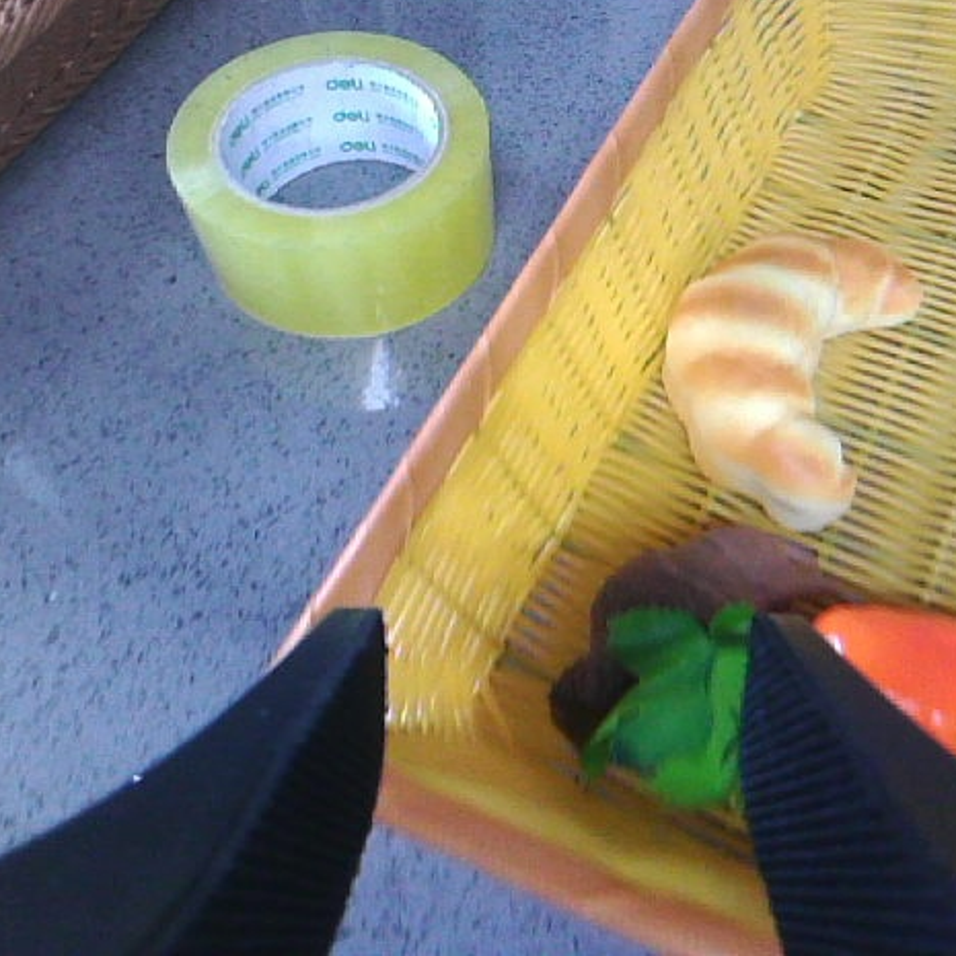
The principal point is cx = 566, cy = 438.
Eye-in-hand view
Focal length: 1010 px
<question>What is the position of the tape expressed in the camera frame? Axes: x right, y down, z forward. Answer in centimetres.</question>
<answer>(-9.9, -12.7, 38.7)</answer>
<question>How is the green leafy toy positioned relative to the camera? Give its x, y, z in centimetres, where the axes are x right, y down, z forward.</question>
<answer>(2.3, 6.4, 22.2)</answer>
